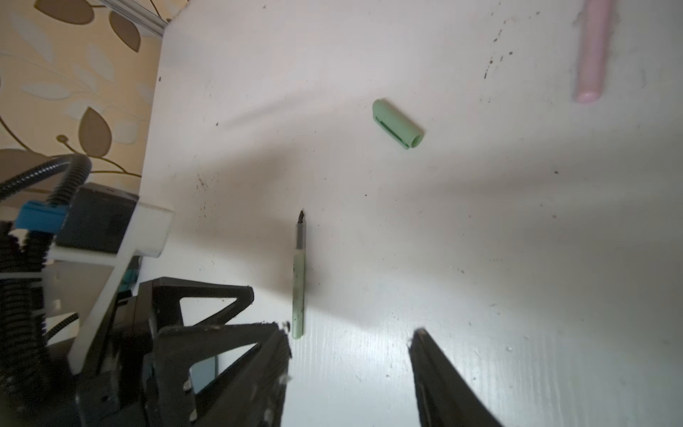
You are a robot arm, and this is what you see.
Is the pink pen at pixel [591, 85] farther from the gripper's fingertips than 9.3 cm, taking the shortest straight path? True or false?
Answer:
true
Which sideways direction is away from the pale green pen at pixel [300, 252] for the gripper, left or right?
Answer:
right
Which horizontal direction in the frame leads the pink pen at pixel [591, 85] to the short green tube cap at pixel [397, 125]?
Answer:
left
As seen in this image, should the gripper go up or down to move away from the short green tube cap at pixel [397, 125]?
Answer:
down
Does moving the pink pen at pixel [591, 85] to where the pale green pen at pixel [300, 252] is mean moving it farther from the camera or closer to the camera?
Answer:
farther
Up or down in the image: which way must the short green tube cap at pixel [397, 125] move to reach the pale green pen at pixel [300, 252]?
Answer:
down
